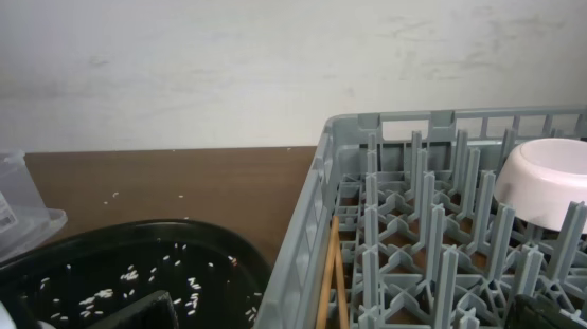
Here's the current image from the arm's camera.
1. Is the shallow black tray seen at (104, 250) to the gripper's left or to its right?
left
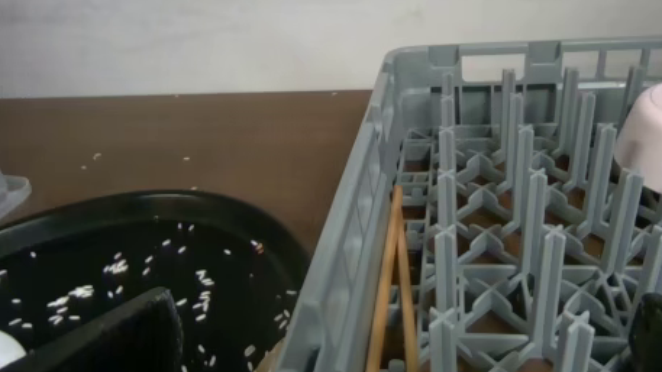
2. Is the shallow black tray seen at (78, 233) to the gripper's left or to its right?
left
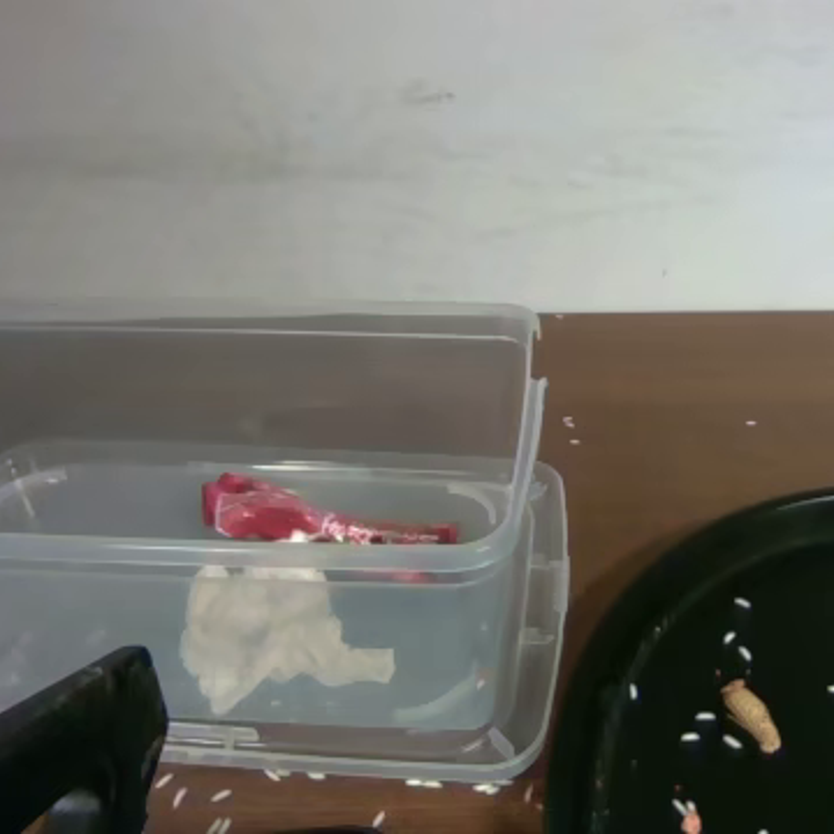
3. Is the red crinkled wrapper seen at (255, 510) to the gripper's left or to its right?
left
